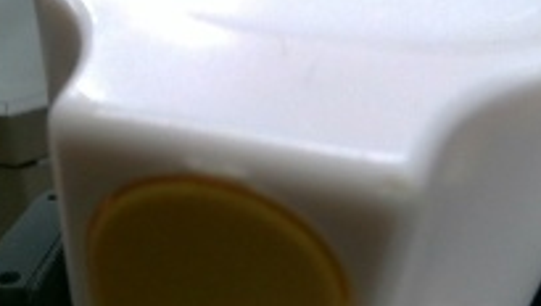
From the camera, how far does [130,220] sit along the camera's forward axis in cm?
5.2

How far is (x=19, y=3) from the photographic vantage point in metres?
0.35

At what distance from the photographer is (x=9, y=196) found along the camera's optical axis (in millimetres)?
196

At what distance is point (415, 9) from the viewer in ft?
0.22

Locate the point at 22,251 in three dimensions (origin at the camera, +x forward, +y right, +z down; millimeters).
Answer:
(76, -34, 14)

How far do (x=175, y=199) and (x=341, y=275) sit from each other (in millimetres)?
16

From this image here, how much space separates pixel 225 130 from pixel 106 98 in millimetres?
11

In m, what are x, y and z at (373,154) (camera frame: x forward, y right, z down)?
(0.048, 0.008, 0.000)

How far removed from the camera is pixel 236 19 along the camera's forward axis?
0.201 feet

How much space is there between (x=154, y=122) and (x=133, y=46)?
0.01 m

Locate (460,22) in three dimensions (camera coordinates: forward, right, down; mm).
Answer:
(65, 21, -14)

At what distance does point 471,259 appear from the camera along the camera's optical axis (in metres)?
0.06

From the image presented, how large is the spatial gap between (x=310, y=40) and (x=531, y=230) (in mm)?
31

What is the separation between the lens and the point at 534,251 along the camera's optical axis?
6.6cm

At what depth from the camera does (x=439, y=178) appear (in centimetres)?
5.1

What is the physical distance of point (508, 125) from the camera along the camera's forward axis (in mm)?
53

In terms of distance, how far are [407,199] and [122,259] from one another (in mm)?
27

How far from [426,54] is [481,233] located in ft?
0.06
